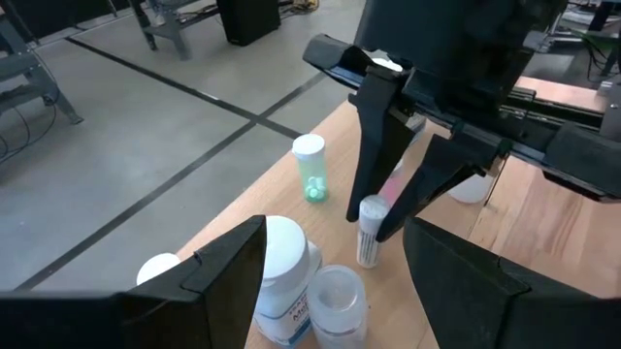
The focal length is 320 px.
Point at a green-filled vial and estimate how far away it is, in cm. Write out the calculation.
Position in the image: (309, 143)
Edges: (299, 169), (325, 167)
Apparent size = sqrt((325 - 299)^2 + (169 - 167)^2) = 26 px
Physical size ≈ 2.3 cm
Distance from the camera = focal length * physical size / apparent size = 320 * 2.3 / 26 = 28.3 cm
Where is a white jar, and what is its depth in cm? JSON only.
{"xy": [292, 253], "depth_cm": 16.2}
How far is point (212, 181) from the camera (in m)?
1.765
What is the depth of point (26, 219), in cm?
173.0
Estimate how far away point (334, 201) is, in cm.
29.1
